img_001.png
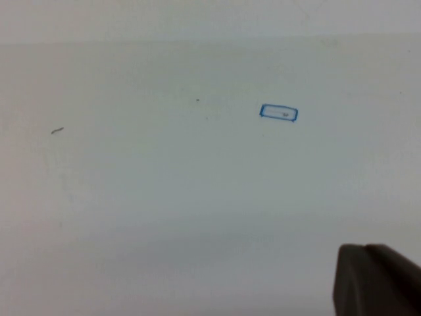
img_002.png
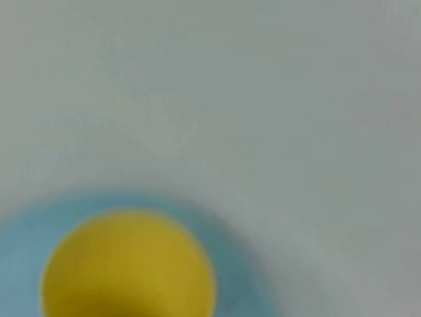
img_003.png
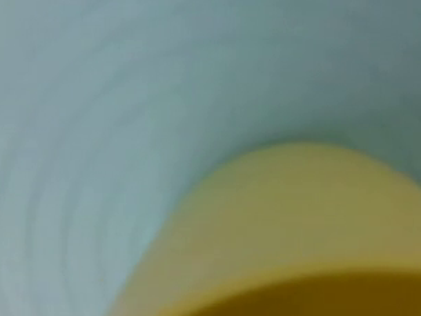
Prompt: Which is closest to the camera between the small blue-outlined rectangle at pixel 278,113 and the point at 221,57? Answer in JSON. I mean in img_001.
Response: {"estimate": "small blue-outlined rectangle at pixel 278,113"}

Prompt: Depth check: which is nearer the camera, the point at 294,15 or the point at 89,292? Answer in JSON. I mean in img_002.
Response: {"estimate": "point at 89,292"}

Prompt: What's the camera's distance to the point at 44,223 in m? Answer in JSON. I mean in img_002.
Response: {"estimate_m": 0.456}

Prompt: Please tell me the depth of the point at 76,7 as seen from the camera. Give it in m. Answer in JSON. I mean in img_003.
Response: {"estimate_m": 0.160}

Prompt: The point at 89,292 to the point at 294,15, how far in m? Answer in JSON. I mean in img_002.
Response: {"estimate_m": 0.234}

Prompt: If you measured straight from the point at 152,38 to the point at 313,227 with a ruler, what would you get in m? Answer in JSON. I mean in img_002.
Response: {"estimate_m": 0.158}

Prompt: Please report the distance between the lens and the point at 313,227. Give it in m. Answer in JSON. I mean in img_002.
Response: {"estimate_m": 0.477}

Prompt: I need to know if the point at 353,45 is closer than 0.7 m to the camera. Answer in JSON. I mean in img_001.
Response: {"estimate": true}

